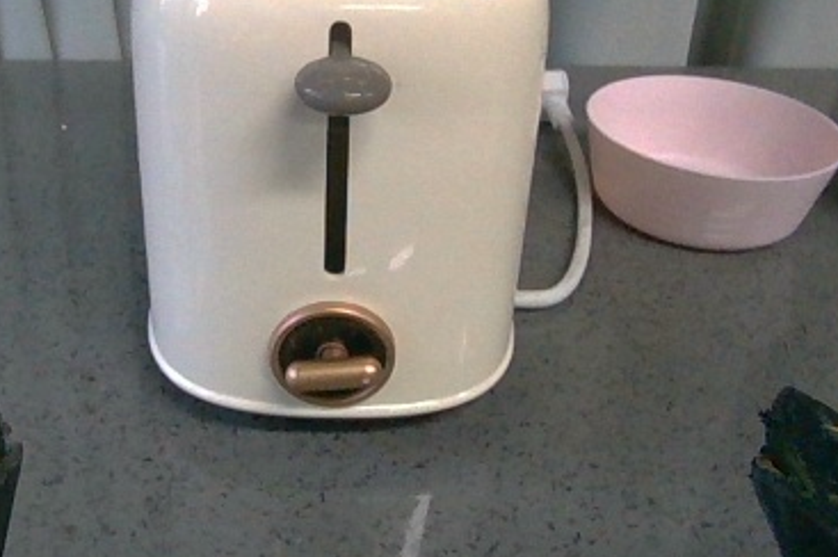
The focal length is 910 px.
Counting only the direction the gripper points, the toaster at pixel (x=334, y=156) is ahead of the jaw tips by 14.7 cm.
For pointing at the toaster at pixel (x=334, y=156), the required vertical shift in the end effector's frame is down.
